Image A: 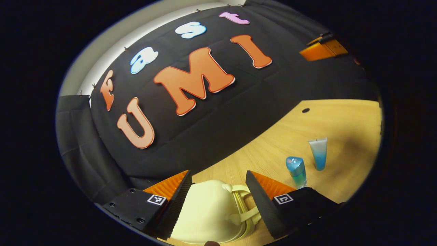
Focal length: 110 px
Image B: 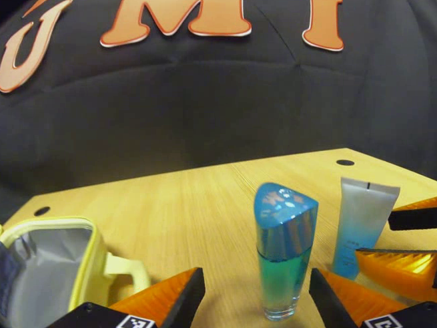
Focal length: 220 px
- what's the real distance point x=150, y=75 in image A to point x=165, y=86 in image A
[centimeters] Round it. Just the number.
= 14
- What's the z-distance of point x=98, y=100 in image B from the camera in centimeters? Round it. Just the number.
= 47
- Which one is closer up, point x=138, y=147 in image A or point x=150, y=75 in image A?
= point x=150, y=75 in image A
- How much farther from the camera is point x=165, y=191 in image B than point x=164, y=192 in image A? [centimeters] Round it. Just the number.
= 40
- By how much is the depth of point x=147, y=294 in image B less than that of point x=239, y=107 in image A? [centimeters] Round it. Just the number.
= 54
